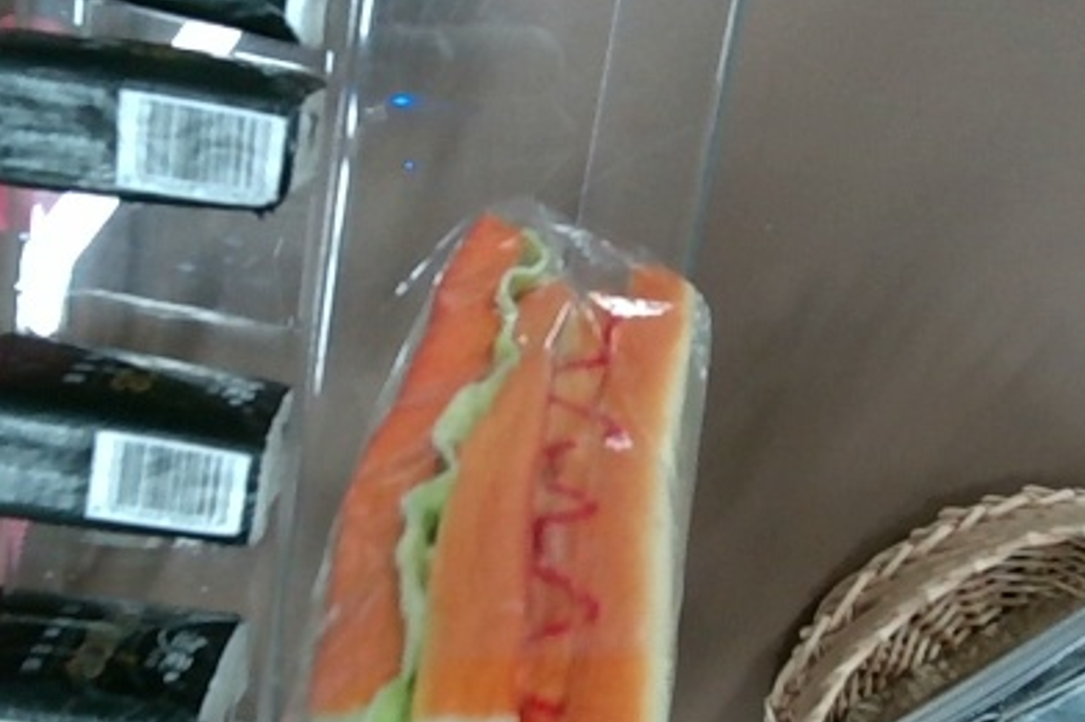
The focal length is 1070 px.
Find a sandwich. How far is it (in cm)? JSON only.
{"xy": [494, 659], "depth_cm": 12.9}
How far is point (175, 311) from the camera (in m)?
0.358
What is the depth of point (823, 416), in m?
0.399
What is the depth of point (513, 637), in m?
0.132
